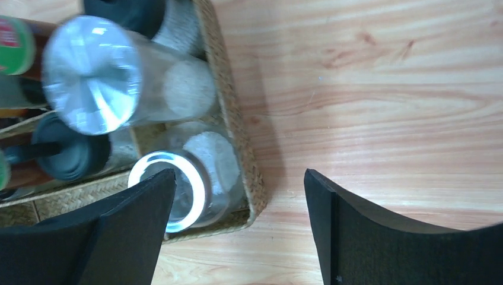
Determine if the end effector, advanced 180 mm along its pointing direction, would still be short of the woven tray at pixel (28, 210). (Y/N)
N
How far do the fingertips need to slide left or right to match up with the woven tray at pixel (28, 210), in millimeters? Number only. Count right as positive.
-318
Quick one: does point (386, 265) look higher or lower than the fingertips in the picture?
lower
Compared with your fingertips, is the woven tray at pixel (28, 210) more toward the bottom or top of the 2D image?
bottom
